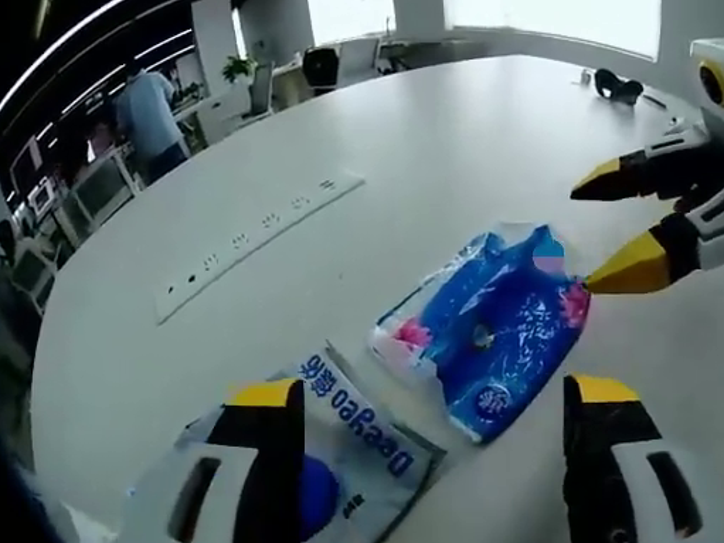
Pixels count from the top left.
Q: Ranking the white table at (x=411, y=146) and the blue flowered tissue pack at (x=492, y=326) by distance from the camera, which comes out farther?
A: The white table.
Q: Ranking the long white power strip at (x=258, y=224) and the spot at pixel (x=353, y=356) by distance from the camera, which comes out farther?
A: The long white power strip at (x=258, y=224).
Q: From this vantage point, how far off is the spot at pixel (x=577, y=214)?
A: Depth: 235 mm.
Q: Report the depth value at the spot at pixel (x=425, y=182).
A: About 324 mm.
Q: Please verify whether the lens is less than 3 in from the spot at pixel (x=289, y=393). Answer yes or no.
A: No.
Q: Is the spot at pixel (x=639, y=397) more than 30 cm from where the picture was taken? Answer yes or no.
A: No.
